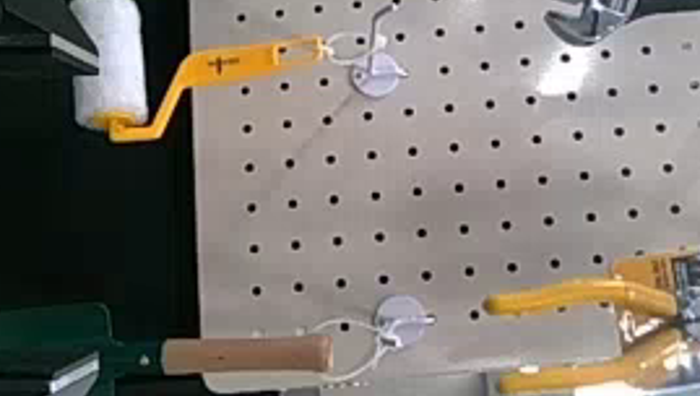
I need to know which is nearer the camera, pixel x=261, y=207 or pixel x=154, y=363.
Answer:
Pixel x=154, y=363
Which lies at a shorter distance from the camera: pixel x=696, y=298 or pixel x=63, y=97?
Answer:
Pixel x=696, y=298
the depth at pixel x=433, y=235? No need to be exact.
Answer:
15 inches
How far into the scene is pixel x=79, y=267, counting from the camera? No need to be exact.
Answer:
16 inches
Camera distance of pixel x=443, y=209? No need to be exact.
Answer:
15 inches
